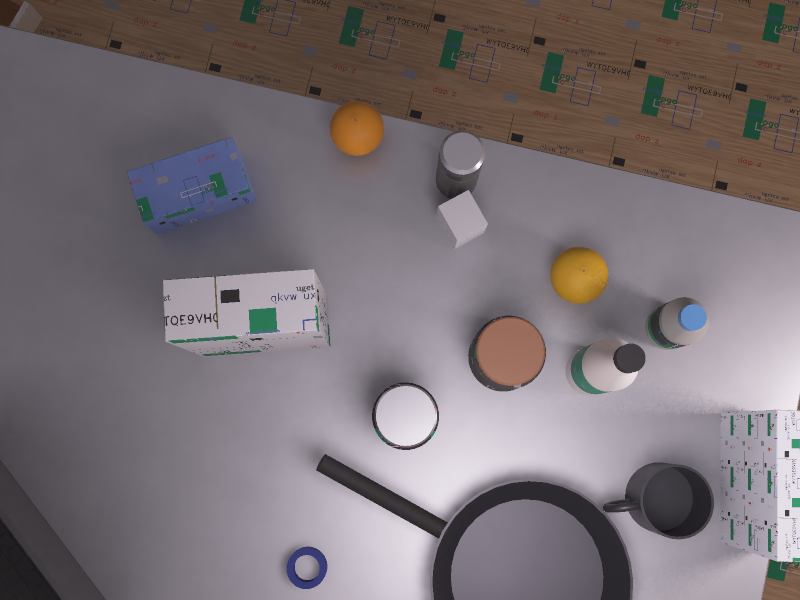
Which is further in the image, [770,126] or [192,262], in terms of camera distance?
[770,126]

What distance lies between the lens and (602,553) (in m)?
1.232

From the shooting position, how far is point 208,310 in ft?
3.488

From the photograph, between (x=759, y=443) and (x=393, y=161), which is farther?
(x=393, y=161)

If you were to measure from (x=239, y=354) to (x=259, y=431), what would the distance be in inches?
3.93

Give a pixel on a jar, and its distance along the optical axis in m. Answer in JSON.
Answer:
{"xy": [405, 416], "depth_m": 1.142}

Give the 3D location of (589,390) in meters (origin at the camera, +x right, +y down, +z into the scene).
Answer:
(0.224, 0.107, 1.197)

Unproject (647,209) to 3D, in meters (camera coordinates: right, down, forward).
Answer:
(0.318, -0.116, 1.298)

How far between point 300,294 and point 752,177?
1.383 meters

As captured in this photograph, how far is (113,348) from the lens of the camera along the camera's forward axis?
1274 mm

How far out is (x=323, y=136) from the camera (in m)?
1.310

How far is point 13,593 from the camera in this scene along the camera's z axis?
1.223 meters

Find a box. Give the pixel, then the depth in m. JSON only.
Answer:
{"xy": [191, 186], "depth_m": 1.227}

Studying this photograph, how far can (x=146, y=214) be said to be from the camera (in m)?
1.222

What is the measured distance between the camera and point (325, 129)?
51.62 inches

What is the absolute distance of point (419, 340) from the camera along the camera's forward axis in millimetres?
1275

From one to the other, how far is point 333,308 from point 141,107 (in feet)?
1.195

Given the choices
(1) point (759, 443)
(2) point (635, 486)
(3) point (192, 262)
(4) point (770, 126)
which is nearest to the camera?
(1) point (759, 443)

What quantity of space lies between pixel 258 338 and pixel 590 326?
433 millimetres
